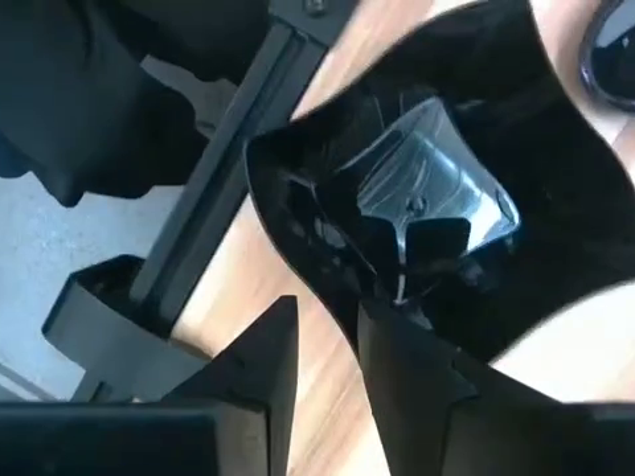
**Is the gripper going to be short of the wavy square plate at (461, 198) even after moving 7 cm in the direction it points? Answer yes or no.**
no

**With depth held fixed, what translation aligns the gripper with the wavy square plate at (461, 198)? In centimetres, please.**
right: 4.3, up: 2.2

